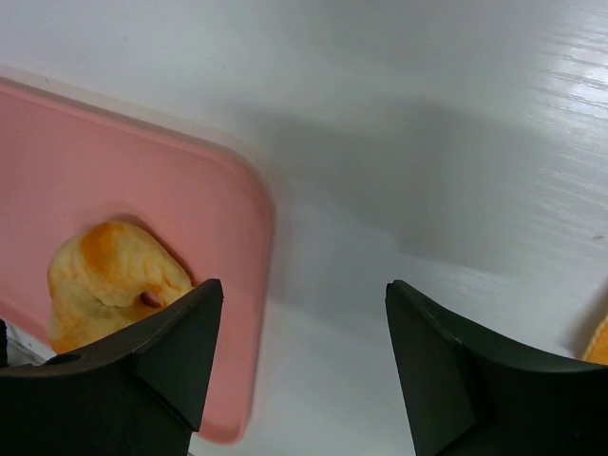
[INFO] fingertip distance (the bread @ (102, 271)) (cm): 13
